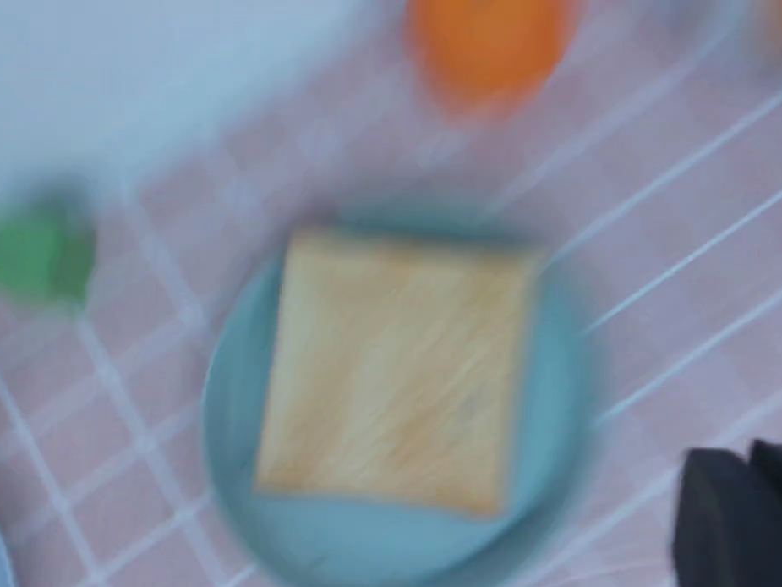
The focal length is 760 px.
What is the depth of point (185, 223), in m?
0.424
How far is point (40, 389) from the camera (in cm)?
40.1
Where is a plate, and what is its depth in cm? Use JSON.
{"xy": [363, 555], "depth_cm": 37.0}
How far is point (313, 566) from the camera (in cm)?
36.9
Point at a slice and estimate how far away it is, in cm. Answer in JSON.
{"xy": [389, 413], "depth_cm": 34.0}
